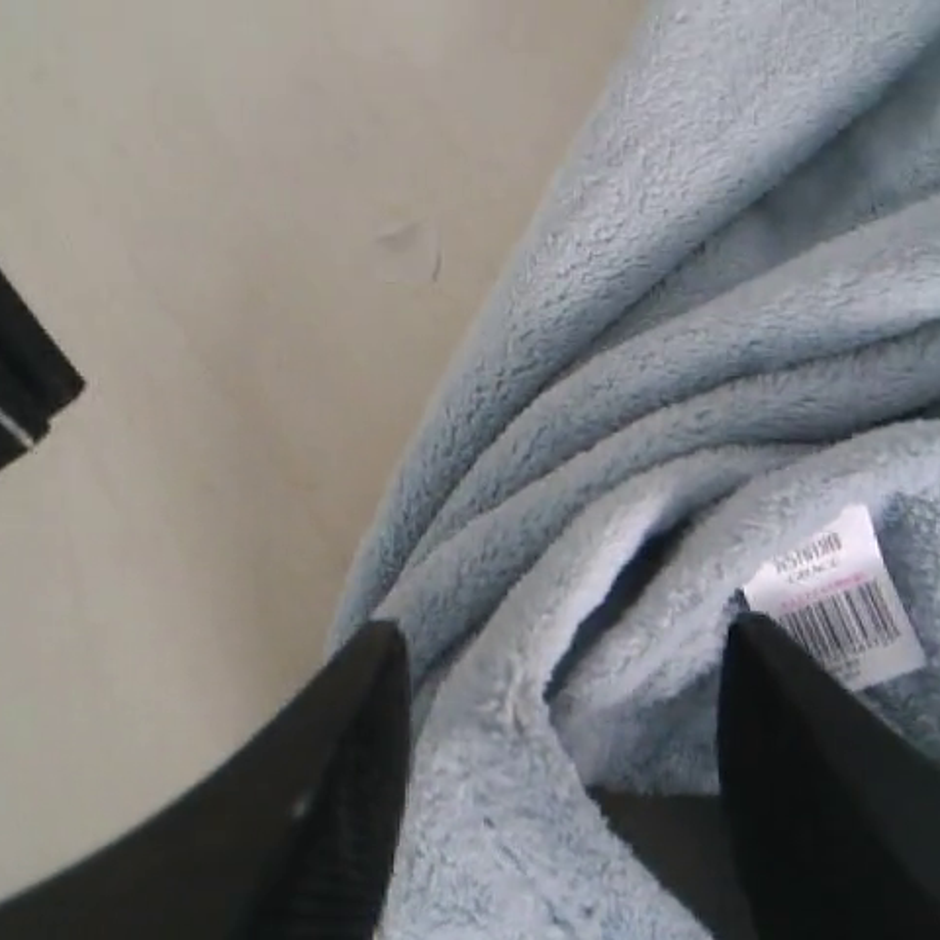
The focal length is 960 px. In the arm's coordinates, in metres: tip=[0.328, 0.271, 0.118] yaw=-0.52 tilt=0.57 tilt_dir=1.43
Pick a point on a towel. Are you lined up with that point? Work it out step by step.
Towel: at (776, 361)
Spot straight below the gripper: (632, 658)
Gap right in the image ≈ 0.027 m
Gap up in the image ≈ 0.061 m
Image right, in the arm's axes = (cos(yaw), sin(yaw)) = (cos(-0.52), sin(-0.52)) = (0.868, -0.497)
Image up, in the arm's axes = (-sin(yaw), cos(yaw)) = (0.497, 0.868)
Move = gap right × image right + gap up × image up = 0.027 × (0.868, -0.497) + 0.061 × (0.497, 0.868) = (0.054, 0.040) m
New position = tip + move = (0.328, 0.271) + (0.054, 0.040) = (0.382, 0.311) m
Distance to move = √(0.054² + 0.040²) = 0.067 m
Lined up (within 0.02 m)? 0.067 ≥ 0.02, so no
